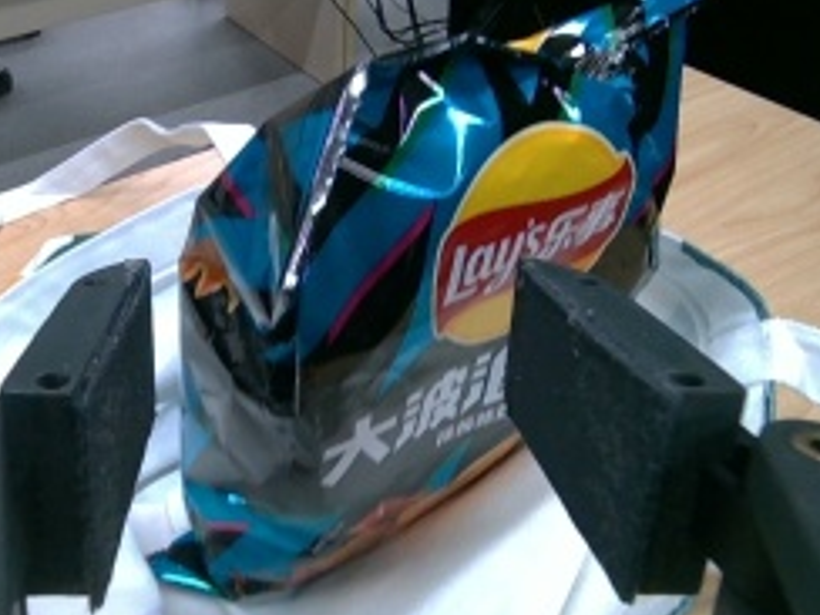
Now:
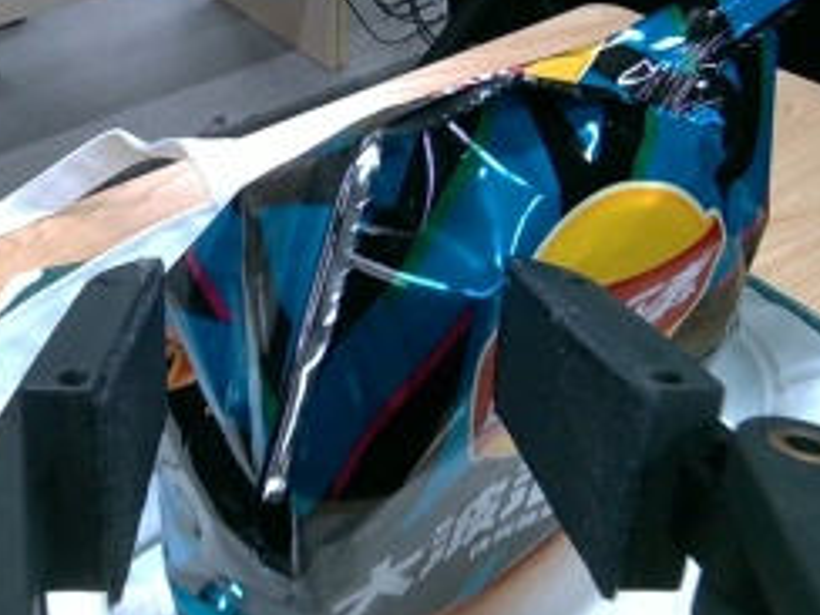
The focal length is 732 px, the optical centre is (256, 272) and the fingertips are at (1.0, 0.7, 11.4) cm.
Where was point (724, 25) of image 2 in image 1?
[641, 17]
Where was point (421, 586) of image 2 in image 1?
[396, 458]
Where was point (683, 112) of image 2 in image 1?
[605, 79]
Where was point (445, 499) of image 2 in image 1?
[414, 369]
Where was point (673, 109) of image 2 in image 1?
[598, 76]
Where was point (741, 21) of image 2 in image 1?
[652, 15]
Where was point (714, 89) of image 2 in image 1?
[628, 61]
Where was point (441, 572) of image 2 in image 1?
[413, 450]
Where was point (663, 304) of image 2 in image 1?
[588, 226]
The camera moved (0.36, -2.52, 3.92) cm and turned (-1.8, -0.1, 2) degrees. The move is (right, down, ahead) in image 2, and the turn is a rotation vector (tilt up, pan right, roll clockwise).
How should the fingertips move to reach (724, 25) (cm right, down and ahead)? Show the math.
Same point in image 1: (641, 17)
Lens distortion: small
Corrected for the turn = (641, 17) rotated by (1.8, 0.1, -2) degrees = (638, -23)
Parallax in x = 638 - 724 = -86 px
Pixels from centre = 638 - 256 = 382 px
Depth = (focal length × move right - pixels from centre × move ahead) / parallax = (732 × 0.36 - 382 × 3.92) / (-86) = (263.52 - 1497.44) / (-86) = -1233.92 / (-86) = 14.3 cm
Right of the camera = (x - centre x) × depth / focal length = (724 - 256) × 14.3 / 732 = 9.1 cm
Down from the camera = (y - centre y) × depth / focal length = (25 - 272) × 14.3 / 732 = -4.8 cm
From the fingertips = (right, down, depth) - fingertips = (9.1, -4.8, 14.3) - (1.0, 0.7, 11.4) = (8.1, -5.5, 2.9) cm
If I closed now, would that point be between the fingertips? no
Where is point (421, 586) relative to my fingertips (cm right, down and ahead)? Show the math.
Same point in image 1: (396, 458)
Lens distortion: small
Corrected for the turn = (396, 458) rotated by (1.8, 0.1, -2) degrees = (402, 429)
Parallax in y = 429 - 586 = -157 px
Pixels from centre = 429 - 272 = 157 px
Depth = (focal length × move down - pixels from centre × move ahead) / parallax = (732 × (-2.52) - 157 × 3.92) / (-157) = (-1844.64 - 615.44) / (-157) = -2460.08 / (-157) = 15.7 cm
Right of the camera = (x - centre x) × depth / focal length = (421 - 256) × 15.7 / 732 = 3.5 cm
Down from the camera = (y - centre y) × depth / focal length = (586 - 272) × 15.7 / 732 = 6.7 cm
From the fingertips = (right, down, depth) - fingertips = (3.5, 6.7, 15.7) - (1.0, 0.7, 11.4) = (2.5, 6.0, 4.3) cm
If I closed now, would that point be between the fingertips? no
